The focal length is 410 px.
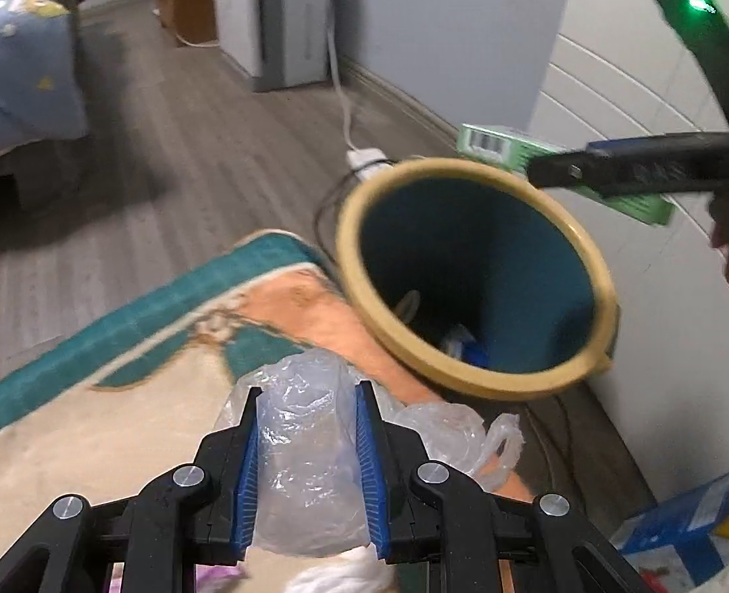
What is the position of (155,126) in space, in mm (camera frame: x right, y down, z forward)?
(-528, -447, 881)

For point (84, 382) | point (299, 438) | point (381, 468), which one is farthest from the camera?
point (84, 382)

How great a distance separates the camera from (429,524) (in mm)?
66

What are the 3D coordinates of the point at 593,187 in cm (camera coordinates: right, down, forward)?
(10.7, -4.9, 16.2)

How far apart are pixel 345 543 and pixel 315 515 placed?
14 millimetres

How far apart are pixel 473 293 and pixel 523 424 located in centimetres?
19.8

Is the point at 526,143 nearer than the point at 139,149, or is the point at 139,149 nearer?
the point at 526,143

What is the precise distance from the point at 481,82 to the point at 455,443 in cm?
78.0

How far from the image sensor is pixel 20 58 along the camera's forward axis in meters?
0.406

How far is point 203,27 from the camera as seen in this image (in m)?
1.265

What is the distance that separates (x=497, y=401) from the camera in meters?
0.260

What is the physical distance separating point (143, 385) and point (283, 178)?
0.612 m

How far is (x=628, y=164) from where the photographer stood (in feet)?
0.458

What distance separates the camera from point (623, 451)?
503mm

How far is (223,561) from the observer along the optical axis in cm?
5.9

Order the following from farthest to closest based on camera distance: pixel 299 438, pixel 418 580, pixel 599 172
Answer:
pixel 418 580, pixel 599 172, pixel 299 438

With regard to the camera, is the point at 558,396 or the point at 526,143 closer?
the point at 526,143

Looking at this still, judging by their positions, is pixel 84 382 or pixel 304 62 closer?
pixel 84 382

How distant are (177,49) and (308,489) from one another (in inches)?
67.83

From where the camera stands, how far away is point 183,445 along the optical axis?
0.233 metres

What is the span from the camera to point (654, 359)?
0.436m

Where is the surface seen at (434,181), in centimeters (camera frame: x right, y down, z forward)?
(7.4, -11.8, 40.4)

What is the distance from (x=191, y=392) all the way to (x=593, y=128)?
0.519 m
